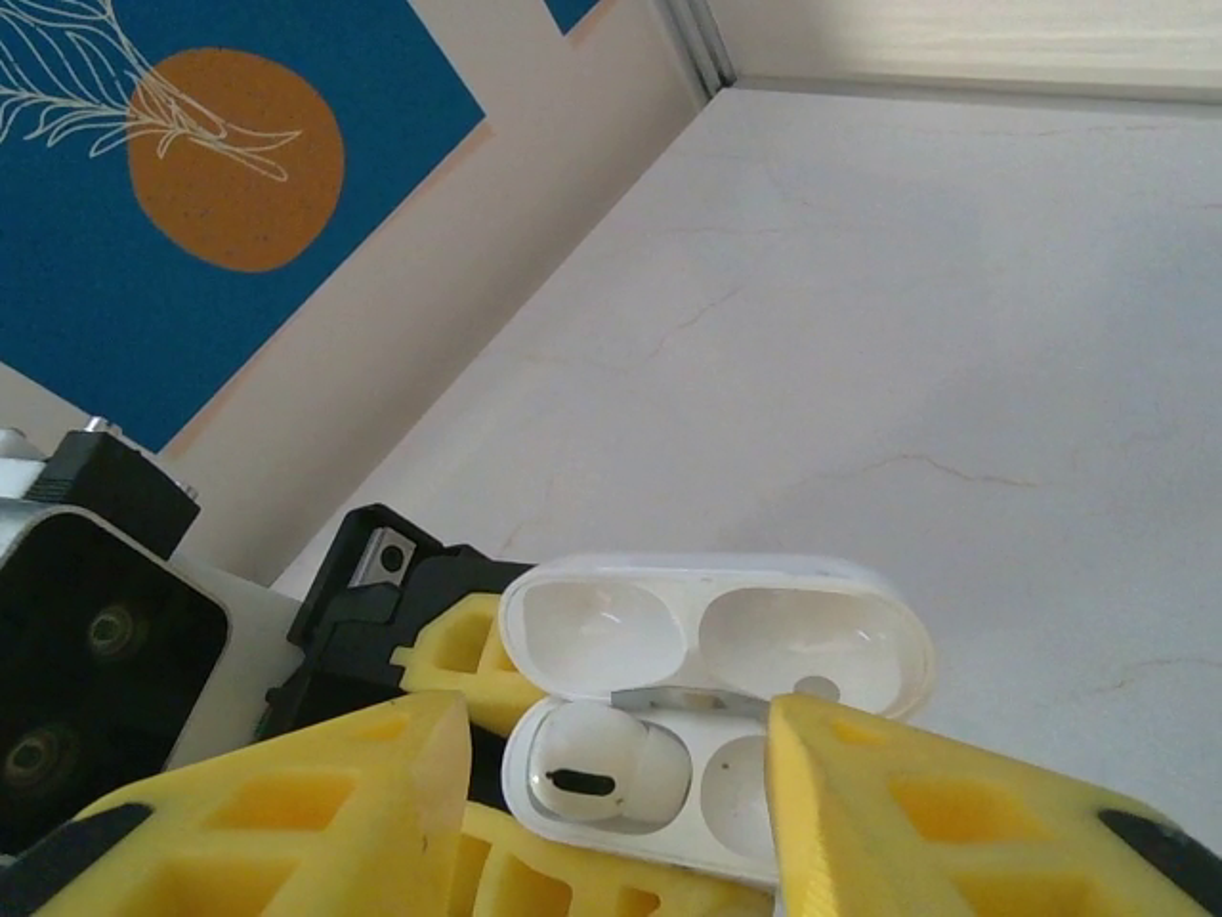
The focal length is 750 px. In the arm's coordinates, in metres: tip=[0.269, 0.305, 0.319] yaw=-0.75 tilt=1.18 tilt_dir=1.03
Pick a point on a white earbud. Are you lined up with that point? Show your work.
White earbud: at (600, 763)
Where the gripper would land, going straight down: (633, 737)
Error right in the image ~ -0.004 m
Error up in the image ~ -0.003 m
Image right, in the arm's axes = (cos(yaw), sin(yaw)) = (cos(-0.75), sin(-0.75)) = (0.732, -0.682)
Image up, in the arm's axes = (-sin(yaw), cos(yaw)) = (0.682, 0.732)
Move = error right * image right + error up * image up = -0.004 * (0.732, -0.682) + (-0.003) * (0.682, 0.732) = (-0.005, 0.001) m
Goal = tip + move = (0.269, 0.305) + (-0.005, 0.001) = (0.264, 0.306) m
Distance to move = sqrt((-0.005)**2 + 0.001**2) = 0.005 m
Lined up (within 0.02 m)? 0.005 < 0.02, so yes
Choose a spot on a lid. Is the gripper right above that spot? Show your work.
Lid: at (757, 625)
Where the gripper would land, going straight down: (633, 737)
Error right in the image ~ 0.018 m
Error up in the image ~ 0.011 m
Image right, in the arm's axes = (cos(yaw), sin(yaw)) = (cos(-0.75), sin(-0.75)) = (0.732, -0.682)
Image up, in the arm's axes = (-sin(yaw), cos(yaw)) = (0.682, 0.732)
Move = error right * image right + error up * image up = 0.018 * (0.732, -0.682) + 0.011 * (0.682, 0.732) = (0.021, -0.004) m
Goal = tip + move = (0.269, 0.305) + (0.021, -0.004) = (0.290, 0.301) m
Distance to move = sqrt(0.021**2 + (-0.004)**2) = 0.021 m
Lined up (within 0.02 m)? 0.021 >= 0.02, so no
